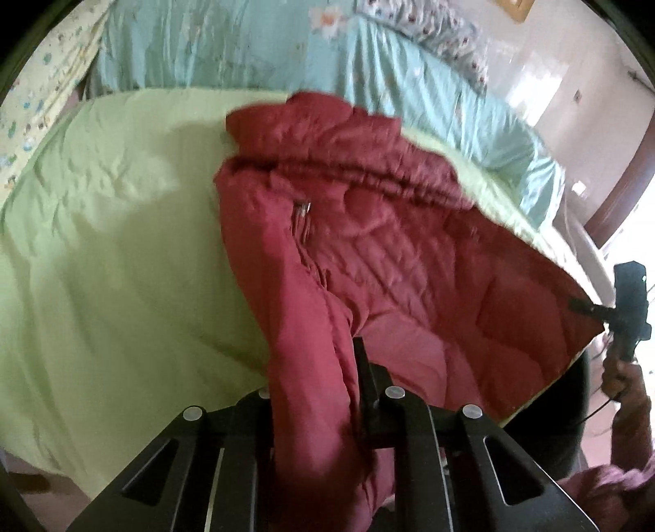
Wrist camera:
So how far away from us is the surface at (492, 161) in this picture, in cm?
94.6cm.
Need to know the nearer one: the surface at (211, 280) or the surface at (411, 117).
The surface at (211, 280).
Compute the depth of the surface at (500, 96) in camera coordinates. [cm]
69.2cm.
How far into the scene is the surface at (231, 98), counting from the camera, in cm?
49.2cm.
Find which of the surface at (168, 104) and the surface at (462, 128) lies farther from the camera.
The surface at (462, 128).
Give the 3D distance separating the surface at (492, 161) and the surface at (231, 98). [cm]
112.8cm.
